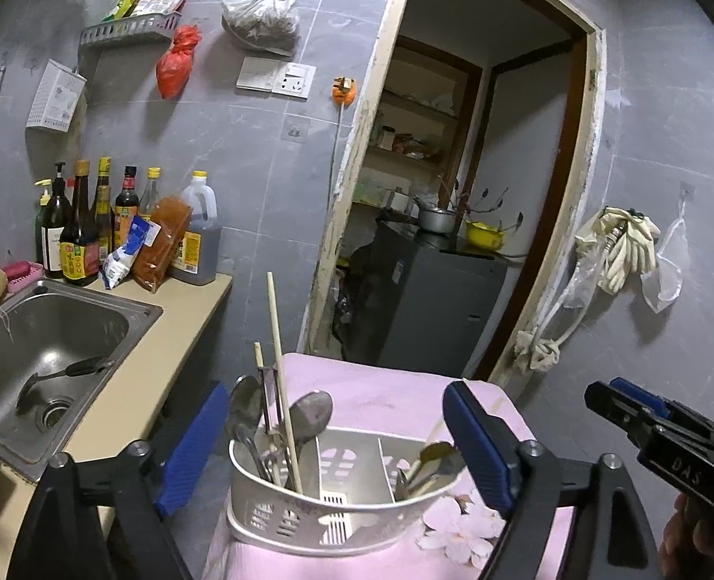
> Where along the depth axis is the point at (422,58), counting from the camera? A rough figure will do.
166 cm
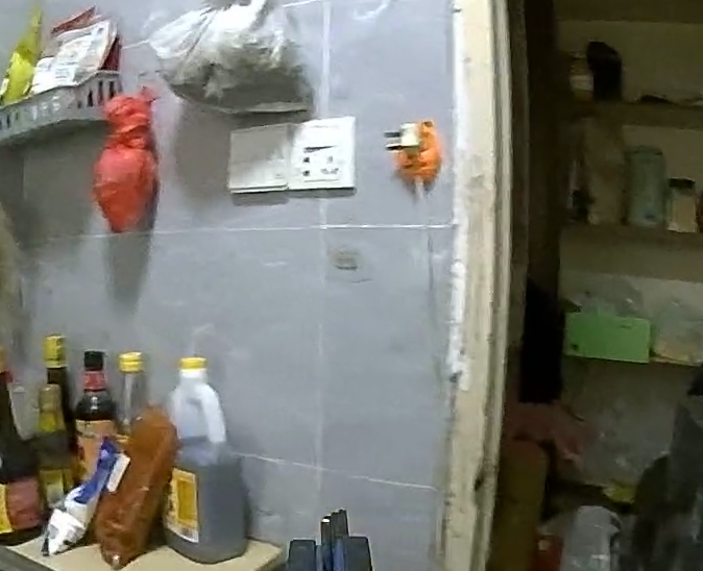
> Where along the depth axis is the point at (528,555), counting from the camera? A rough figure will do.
152 cm
